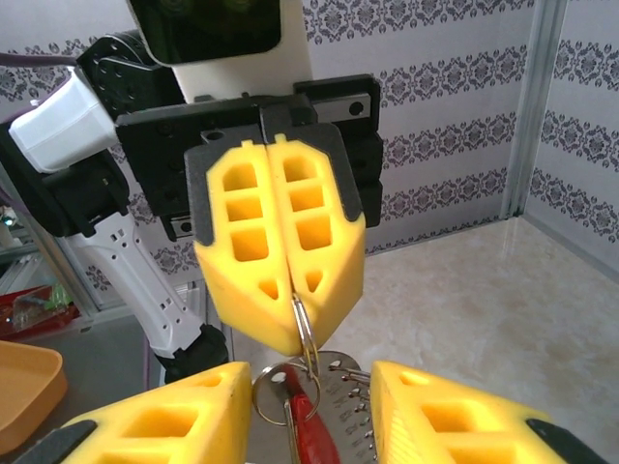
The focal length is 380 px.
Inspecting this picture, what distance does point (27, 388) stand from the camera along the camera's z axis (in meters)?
0.643

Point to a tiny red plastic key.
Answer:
(308,436)

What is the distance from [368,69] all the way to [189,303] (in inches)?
23.22

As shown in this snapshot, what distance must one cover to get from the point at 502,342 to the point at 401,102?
1.580ft

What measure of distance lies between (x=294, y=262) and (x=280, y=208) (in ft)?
0.059

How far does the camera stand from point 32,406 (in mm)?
563

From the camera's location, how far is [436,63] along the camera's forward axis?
73.3cm

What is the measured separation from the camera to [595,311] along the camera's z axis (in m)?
0.643

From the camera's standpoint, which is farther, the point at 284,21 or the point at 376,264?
the point at 376,264

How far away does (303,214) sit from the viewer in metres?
0.113

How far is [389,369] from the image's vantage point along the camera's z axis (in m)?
0.083

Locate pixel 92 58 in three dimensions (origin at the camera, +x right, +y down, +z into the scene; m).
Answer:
(-0.139, -0.114, 0.241)

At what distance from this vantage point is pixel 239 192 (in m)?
0.116

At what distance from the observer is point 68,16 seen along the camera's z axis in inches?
22.28

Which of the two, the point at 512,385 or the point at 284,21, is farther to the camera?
the point at 512,385

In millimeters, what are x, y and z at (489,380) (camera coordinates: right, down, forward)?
(270, 217, 566)

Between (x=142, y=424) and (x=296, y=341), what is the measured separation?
0.142 feet

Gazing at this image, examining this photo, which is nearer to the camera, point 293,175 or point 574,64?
point 293,175
